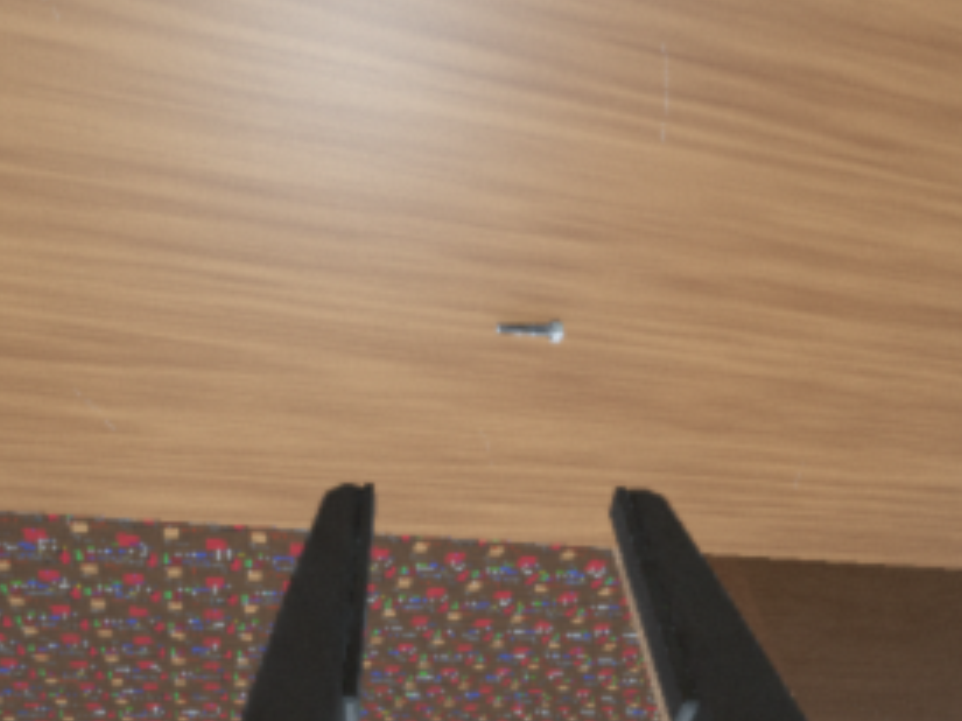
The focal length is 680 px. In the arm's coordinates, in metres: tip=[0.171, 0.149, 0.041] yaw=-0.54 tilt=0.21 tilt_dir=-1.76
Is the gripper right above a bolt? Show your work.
Bolt: at (533, 330)
Spot straight below the gripper: (422, 67)
Error right in the image ≈ 0.040 m
Error up in the image ≈ -0.088 m
Image right, in the arm's axes = (cos(yaw), sin(yaw)) = (cos(-0.54), sin(-0.54)) = (0.858, -0.514)
Image up, in the arm's axes = (-sin(yaw), cos(yaw)) = (0.514, 0.858)
Move = error right × image right + error up × image up = 0.040 × (0.858, -0.514) + (-0.088) × (0.514, 0.858) = (-0.011, -0.096) m
New position = tip + move = (0.171, 0.149) + (-0.011, -0.096) = (0.160, 0.053) m
Length of the move = √((-0.011)² + (-0.096)²) = 0.097 m
Lined up (within 0.02 m)? 0.097 ≥ 0.02, so no
